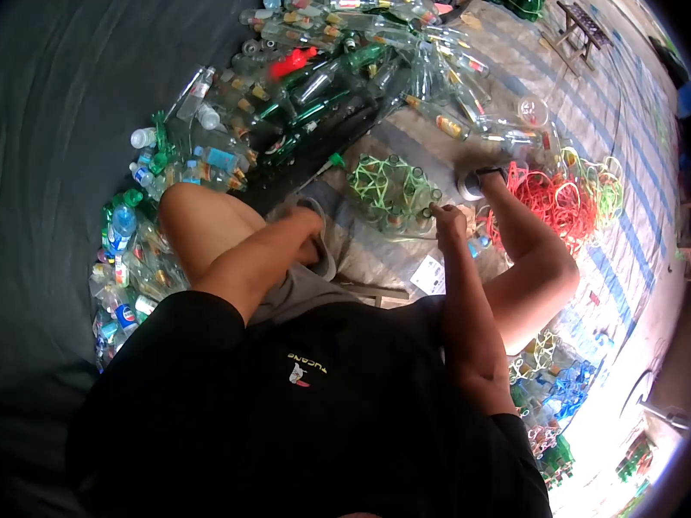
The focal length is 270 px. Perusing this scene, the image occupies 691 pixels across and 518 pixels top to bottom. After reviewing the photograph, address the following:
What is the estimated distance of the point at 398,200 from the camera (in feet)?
2.300

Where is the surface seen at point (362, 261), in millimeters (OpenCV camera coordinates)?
(54, 7, 851)

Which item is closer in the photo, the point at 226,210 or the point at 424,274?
the point at 226,210

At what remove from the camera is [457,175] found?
815 millimetres

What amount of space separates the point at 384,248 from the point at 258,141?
2.013 ft

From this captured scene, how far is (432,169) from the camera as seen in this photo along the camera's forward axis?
82.4 cm

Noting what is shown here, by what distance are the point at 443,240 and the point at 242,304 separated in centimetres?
39.1

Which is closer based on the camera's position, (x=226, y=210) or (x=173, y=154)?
(x=226, y=210)

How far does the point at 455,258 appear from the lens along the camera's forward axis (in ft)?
1.539

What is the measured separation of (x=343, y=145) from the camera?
85.3 centimetres

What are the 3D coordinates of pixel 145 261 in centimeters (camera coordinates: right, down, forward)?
(-81.2, 2.0, 86.2)

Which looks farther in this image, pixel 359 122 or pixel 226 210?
pixel 359 122

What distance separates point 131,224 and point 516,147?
1.412 metres

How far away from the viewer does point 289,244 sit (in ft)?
1.486

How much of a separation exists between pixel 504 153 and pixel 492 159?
6.2 cm

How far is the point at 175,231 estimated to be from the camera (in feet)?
1.228

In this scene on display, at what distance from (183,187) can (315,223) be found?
0.968 ft

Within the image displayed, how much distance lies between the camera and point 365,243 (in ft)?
2.797

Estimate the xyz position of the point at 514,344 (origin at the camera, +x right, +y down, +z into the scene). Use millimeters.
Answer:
(317, 161, 404)

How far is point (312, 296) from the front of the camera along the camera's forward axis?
0.484 m

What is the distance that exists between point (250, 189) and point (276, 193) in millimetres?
106
